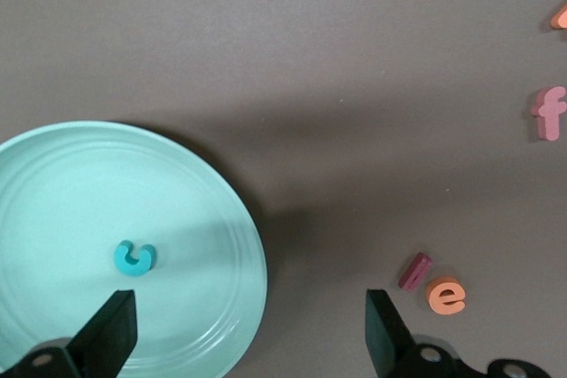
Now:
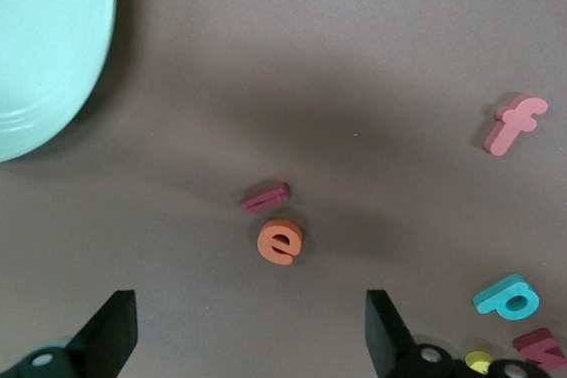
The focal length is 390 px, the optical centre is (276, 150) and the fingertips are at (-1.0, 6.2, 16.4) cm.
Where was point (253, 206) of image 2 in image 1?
[412, 283]
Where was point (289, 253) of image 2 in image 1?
[458, 299]
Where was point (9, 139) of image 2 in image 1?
[225, 348]
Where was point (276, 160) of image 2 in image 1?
[405, 242]
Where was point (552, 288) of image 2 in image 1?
out of view
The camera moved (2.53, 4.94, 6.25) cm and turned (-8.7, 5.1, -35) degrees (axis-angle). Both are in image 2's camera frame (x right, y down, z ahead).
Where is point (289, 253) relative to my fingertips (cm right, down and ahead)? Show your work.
Match in image 1: (458, 299)
Lens distortion: too large to triangulate
Depth by eye ≈ 22.3 cm
Right of the camera = (x - centre x) · depth / focal length = (289 - 276) · 22.3 / 390 = 0.7 cm
Down from the camera = (y - centre y) · depth / focal length = (253 - 150) · 22.3 / 390 = 5.9 cm
Offset = (right, down, depth) - fingertips = (0.7, 5.9, 22.3) - (-1.0, 6.2, 16.4) = (1.7, -0.3, 5.9) cm
If I closed now, would that point be between the fingertips? no
